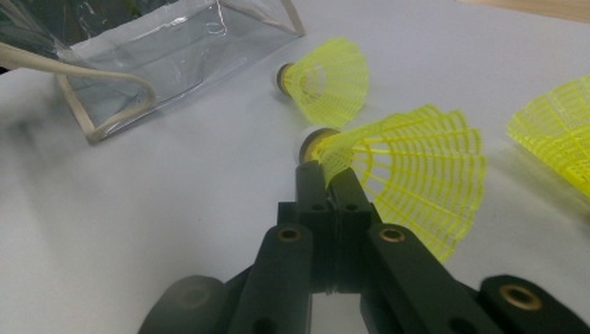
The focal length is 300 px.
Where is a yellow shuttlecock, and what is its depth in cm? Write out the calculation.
Pixel: (324, 81)
Opposite edges: (298, 104), (367, 64)
Size in the image = √((367 - 298)² + (104 - 64)²) = 80 px
Real size ≈ 6.0 cm
Distance = focal length × real size / size in the image = 300 × 6.0 / 80 = 22.5 cm
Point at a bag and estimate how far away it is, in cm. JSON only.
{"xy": [134, 52], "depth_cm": 38.9}
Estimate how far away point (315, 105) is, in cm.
23.9
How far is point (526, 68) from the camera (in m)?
0.24
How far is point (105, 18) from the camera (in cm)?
45.1
